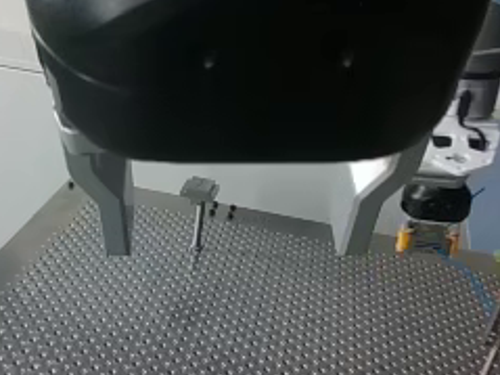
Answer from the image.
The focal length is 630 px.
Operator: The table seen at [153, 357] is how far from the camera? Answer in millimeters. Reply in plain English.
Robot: From the lens, the table seen at [153, 357] is about 689 mm away.
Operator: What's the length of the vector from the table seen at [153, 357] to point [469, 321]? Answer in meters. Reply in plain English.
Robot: The vector from the table seen at [153, 357] to point [469, 321] has a length of 0.424 m.
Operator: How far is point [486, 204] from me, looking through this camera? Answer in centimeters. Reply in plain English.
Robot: The range from the camera to point [486, 204] is 120.4 cm.
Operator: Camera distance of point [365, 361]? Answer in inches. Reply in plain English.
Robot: The depth of point [365, 361] is 29.3 in.
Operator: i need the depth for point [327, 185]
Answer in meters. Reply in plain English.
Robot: The distance between the lens and point [327, 185] is 1.511 m.
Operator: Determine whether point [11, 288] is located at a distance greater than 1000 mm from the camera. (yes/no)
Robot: no
